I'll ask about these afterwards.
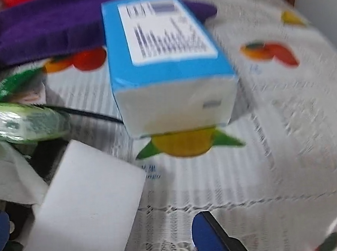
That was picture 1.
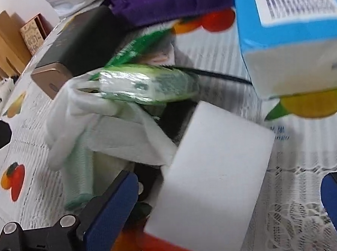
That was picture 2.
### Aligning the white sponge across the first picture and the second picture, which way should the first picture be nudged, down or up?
up

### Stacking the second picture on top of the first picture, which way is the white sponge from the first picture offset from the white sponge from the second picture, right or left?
left

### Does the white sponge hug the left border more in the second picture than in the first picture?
no

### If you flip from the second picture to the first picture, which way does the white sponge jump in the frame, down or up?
down

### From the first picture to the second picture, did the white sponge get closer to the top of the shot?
yes

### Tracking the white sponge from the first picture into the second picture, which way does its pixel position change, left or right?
right

